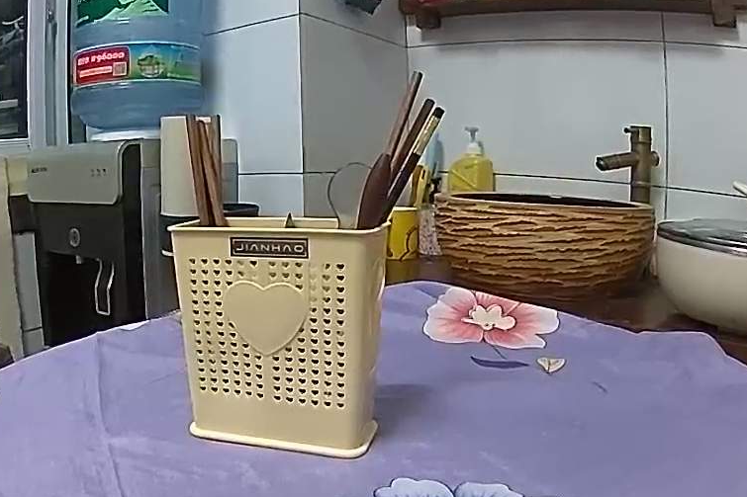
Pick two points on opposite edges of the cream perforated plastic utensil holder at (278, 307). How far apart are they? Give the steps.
Actual size ≈ 13.4 cm
Opposite edges: (183, 329), (378, 340)
Size in pixels = √((378 − 183)² + (340 − 329)²) = 195 px
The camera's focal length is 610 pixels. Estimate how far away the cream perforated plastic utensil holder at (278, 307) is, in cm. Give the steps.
Distance from the camera = focal length × actual size / size in pixels = 610 × 13.4 / 195 = 41.9 cm
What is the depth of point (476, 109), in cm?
122.5
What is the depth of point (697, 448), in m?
0.36
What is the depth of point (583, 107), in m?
1.08
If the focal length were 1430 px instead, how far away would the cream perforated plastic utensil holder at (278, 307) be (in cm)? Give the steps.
Distance from the camera = focal length × actual size / size in pixels = 1430 × 13.4 / 195 = 98.3 cm
